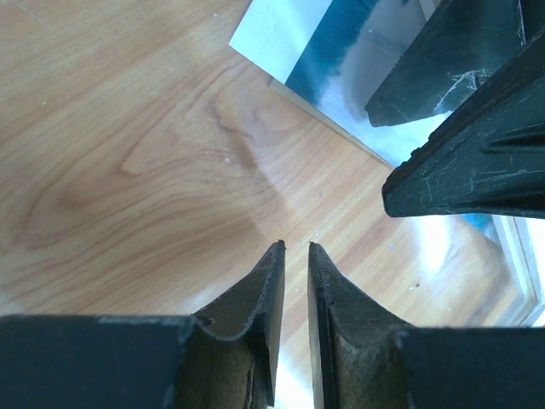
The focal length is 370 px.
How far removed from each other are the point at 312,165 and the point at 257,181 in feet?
0.097

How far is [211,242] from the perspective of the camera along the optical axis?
0.158 m

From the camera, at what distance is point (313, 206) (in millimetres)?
180

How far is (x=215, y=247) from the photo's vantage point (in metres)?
0.159

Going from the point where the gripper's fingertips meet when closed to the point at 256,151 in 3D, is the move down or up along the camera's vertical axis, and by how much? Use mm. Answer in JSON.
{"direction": "up", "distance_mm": 42}

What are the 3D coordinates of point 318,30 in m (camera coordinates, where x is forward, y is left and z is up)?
(0.153, -0.020, 0.073)

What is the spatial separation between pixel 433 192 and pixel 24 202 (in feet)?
0.425

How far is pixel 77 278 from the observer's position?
5.35 inches

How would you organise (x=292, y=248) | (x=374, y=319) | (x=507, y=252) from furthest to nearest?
(x=507, y=252), (x=292, y=248), (x=374, y=319)

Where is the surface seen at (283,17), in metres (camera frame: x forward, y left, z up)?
(0.147, -0.004, 0.074)

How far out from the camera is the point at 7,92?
0.115m

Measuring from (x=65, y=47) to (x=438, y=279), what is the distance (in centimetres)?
24.1

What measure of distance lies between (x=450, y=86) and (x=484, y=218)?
0.130 metres

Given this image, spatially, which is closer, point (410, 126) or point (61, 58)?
point (61, 58)

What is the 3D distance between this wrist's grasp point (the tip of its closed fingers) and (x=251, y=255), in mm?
28

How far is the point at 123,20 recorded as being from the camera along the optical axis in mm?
124

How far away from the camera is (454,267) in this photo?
9.89 inches

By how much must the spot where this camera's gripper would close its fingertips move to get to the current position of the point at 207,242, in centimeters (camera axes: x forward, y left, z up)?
(0.8, 3.7, 0.3)

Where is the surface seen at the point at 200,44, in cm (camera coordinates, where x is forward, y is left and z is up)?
(13.8, 2.6, 5.9)

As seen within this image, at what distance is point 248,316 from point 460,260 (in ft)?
0.738

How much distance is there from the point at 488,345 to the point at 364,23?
159mm

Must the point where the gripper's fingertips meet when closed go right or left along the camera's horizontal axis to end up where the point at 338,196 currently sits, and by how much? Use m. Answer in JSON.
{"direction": "right", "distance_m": 0.024}

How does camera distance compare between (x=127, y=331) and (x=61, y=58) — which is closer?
(x=127, y=331)

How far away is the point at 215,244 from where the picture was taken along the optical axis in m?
0.159

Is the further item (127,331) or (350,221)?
(350,221)

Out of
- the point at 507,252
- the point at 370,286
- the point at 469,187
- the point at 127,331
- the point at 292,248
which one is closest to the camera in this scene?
the point at 127,331

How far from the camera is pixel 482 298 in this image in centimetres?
28.1
